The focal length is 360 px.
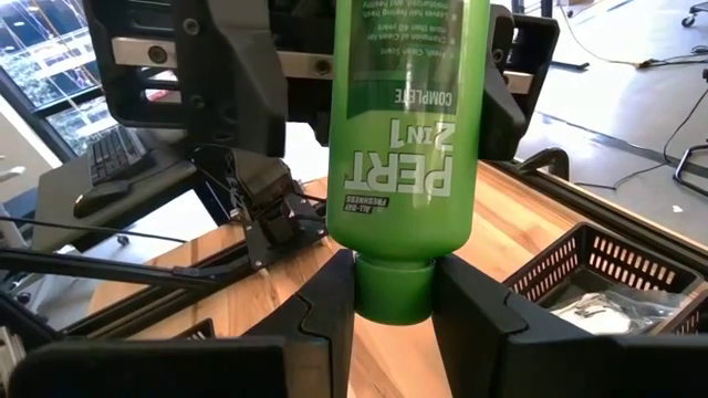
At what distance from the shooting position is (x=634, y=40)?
2.76 metres

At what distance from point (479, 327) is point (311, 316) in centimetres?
3.1

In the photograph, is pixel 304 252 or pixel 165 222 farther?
pixel 165 222

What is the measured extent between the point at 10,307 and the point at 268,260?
0.32 metres

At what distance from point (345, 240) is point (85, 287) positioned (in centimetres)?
267.7

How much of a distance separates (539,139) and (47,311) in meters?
3.05

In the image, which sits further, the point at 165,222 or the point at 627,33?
the point at 627,33

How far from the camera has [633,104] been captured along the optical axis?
212.3cm

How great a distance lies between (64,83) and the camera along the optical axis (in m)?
2.86

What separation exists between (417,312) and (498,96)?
0.06m

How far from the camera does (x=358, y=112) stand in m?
0.08

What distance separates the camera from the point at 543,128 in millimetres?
2201

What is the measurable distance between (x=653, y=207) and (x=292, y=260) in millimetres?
1621

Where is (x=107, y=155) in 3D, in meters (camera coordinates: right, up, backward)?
(-0.695, 0.121, -0.974)

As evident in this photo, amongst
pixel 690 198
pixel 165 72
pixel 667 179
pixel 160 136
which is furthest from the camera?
pixel 667 179

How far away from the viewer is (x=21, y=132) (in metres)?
2.66

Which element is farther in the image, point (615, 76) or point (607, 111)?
point (615, 76)

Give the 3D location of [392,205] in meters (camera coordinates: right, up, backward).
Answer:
(0.007, -0.001, -0.084)

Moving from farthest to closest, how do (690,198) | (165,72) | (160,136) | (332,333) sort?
(690,198) > (160,136) > (165,72) > (332,333)

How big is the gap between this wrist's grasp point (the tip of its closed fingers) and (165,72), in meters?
0.12

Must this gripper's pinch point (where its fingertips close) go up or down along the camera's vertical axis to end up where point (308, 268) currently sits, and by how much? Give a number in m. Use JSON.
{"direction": "down", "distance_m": 0.086}

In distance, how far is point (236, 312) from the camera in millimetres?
509

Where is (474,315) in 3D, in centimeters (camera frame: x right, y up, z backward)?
(2.2, -2.2, -6.9)

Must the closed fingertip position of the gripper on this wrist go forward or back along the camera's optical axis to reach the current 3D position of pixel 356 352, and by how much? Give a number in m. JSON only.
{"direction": "forward", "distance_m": 0.297}

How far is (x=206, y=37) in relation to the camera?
0.395 feet

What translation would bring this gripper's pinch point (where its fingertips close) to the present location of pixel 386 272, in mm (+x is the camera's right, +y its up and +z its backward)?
(-4, 0, 21)

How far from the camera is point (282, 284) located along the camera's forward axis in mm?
527
